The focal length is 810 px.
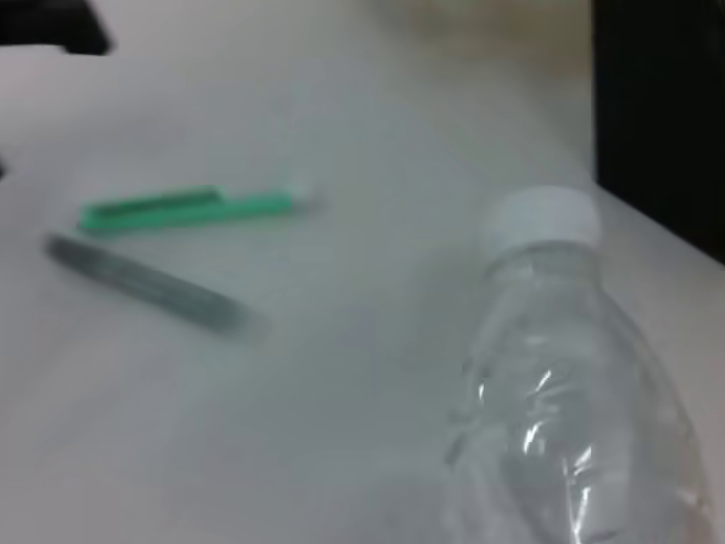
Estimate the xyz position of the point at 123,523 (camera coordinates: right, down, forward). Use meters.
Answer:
(-0.092, 0.097, 0.316)

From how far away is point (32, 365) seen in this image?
0.376 m

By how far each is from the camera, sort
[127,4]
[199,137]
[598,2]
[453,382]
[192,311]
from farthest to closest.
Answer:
[127,4], [199,137], [192,311], [453,382], [598,2]

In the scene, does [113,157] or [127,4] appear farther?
[127,4]

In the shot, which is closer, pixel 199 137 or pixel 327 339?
pixel 327 339

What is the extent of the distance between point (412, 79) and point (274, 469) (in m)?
0.217

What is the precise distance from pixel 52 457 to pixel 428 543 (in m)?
0.165

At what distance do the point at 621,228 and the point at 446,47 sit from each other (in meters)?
0.151

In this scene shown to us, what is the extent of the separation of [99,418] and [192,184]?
13.1 centimetres

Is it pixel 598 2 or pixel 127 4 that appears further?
pixel 127 4

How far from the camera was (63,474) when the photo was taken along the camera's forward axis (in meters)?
0.337

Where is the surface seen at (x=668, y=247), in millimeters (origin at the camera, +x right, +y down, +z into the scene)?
(124, -10, 328)

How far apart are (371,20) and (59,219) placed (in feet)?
0.657

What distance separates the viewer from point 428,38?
0.439m

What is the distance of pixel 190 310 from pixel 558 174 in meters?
0.176

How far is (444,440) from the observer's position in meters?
0.302

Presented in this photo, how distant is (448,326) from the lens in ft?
1.090

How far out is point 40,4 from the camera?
1.019ft

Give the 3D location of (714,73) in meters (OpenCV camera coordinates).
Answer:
(0.109, -0.061, 0.252)

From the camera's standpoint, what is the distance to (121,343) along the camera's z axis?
0.370m

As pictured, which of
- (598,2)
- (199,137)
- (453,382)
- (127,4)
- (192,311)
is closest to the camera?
(598,2)

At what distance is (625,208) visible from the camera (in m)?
0.344

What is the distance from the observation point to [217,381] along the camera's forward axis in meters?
0.345
